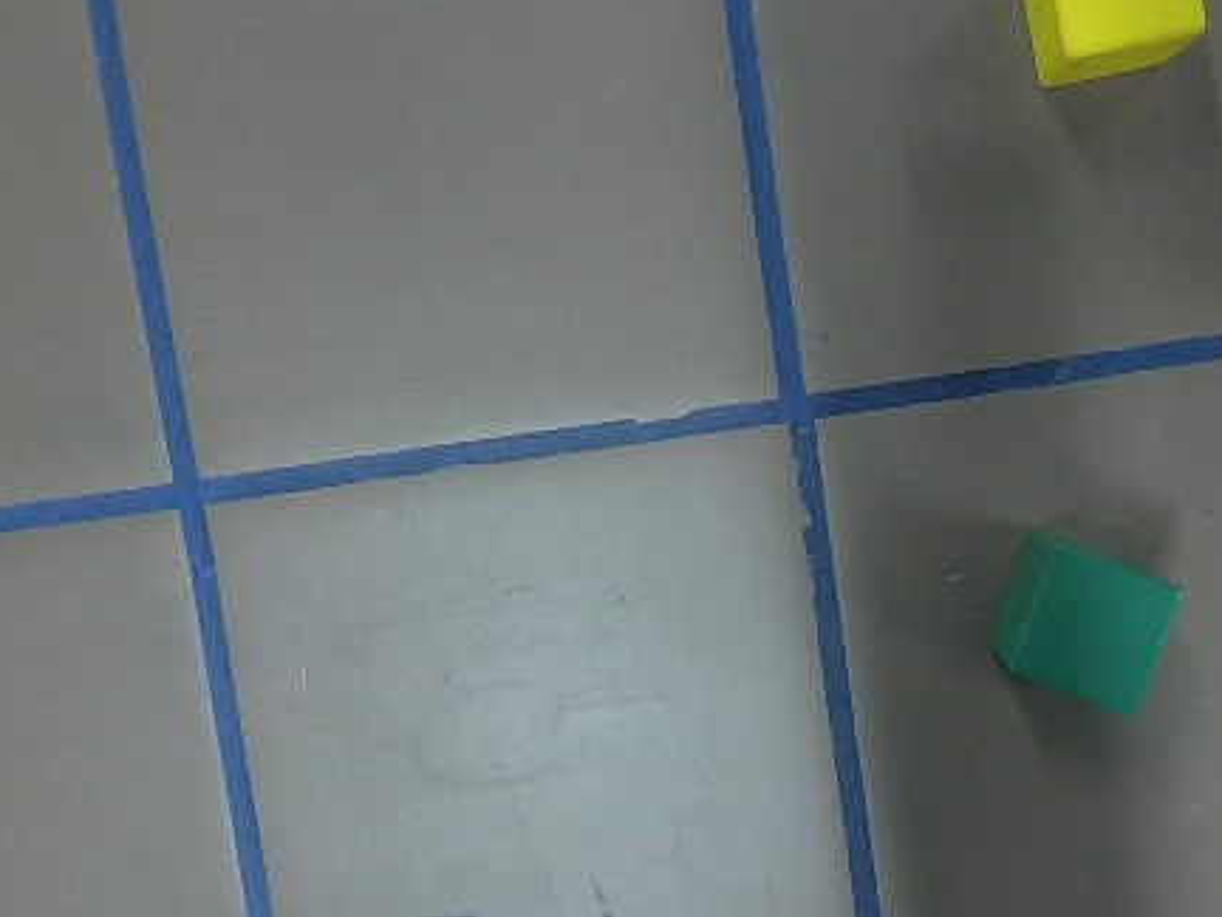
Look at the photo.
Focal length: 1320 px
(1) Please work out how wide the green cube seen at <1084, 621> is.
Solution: 5.7 cm
